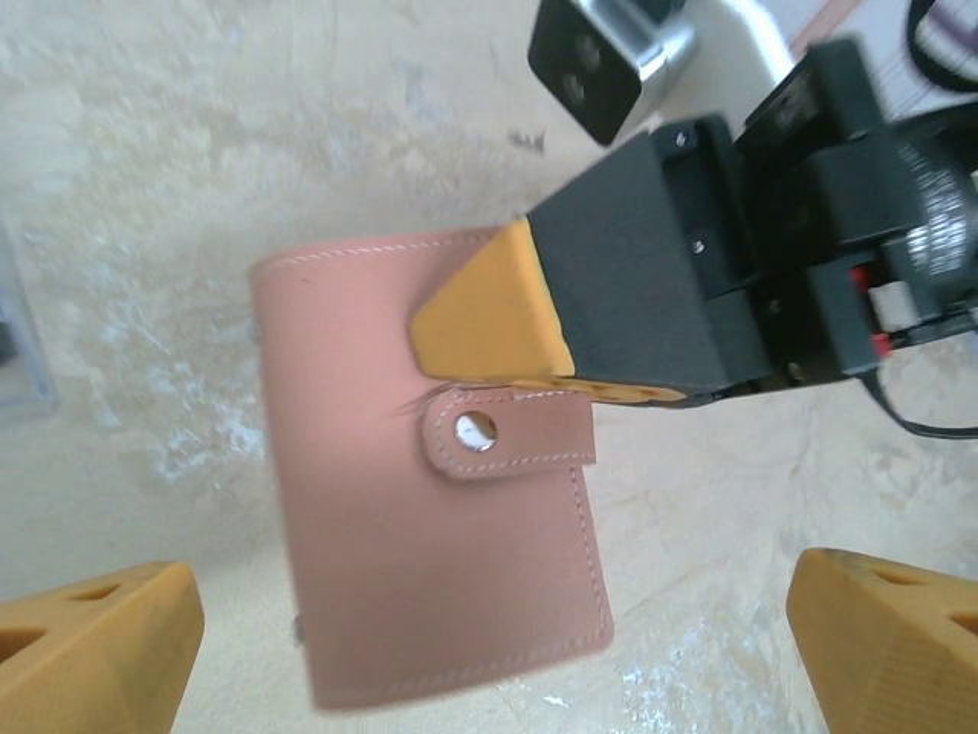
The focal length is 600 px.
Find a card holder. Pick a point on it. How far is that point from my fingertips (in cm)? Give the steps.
Where the fingertips would meet: at (488, 580), depth ≈ 9.4 cm
Card holder: at (446, 566), depth ≈ 13.0 cm
Forward = object depth - fingertip depth = 13.0 - 9.4 = 3.6 cm
Right of the fingertips ≈ -0.9 cm
Down from the fingertips ≈ 1.0 cm
Distance = √(forward² + right² + down²) = √(3.6² + (-0.9)² + 1.0²) = 3.8 cm
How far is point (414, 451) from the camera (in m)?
0.137
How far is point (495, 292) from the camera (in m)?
0.128
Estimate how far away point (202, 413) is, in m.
0.255
